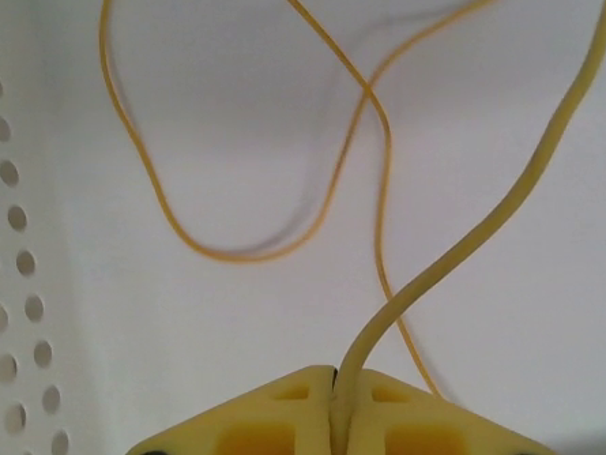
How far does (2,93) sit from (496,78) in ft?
0.536

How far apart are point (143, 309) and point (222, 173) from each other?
5.5 centimetres

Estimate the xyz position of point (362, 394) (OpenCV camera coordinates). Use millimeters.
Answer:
(9, 25, 81)

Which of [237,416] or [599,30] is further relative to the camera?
[599,30]

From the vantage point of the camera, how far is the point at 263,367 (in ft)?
0.601

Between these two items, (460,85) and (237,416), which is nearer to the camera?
(237,416)

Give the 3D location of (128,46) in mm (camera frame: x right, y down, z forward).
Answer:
(-60, -63, 187)

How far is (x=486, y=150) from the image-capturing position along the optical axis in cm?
16.5

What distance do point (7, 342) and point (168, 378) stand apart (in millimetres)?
51

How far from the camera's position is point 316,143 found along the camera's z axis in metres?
0.176

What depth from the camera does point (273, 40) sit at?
6.96 inches

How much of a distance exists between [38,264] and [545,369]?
17.0cm

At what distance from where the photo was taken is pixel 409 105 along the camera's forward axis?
0.556ft

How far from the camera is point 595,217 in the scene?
160 millimetres

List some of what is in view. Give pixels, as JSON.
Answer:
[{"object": "thin yellow cable", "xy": [591, 74]}]

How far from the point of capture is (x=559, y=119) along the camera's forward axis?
0.527 feet

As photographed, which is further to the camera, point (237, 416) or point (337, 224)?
point (337, 224)

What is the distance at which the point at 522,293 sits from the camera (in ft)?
0.544
